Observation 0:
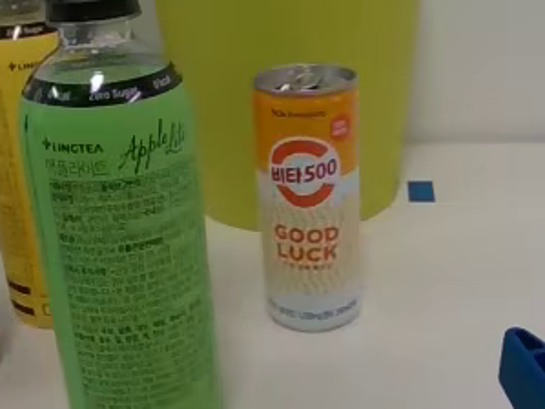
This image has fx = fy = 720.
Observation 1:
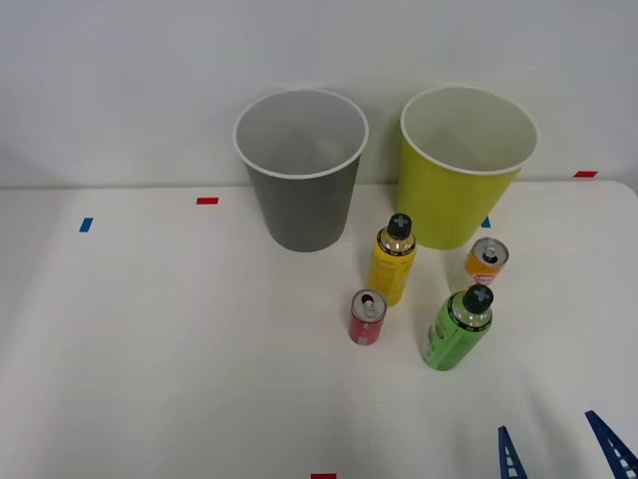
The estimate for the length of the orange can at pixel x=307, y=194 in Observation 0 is 5.5 in.
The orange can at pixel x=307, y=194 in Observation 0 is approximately 2.0 in in width.
